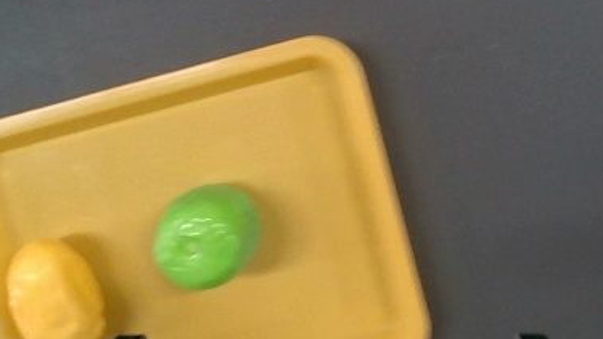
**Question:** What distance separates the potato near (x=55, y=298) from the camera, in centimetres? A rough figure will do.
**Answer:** 43 cm

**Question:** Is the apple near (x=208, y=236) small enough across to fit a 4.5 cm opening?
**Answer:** Nope

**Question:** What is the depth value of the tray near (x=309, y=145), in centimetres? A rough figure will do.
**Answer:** 47 cm

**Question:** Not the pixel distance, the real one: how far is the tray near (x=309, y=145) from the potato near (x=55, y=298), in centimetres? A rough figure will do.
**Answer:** 21 cm

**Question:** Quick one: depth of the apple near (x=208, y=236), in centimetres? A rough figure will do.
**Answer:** 41 cm

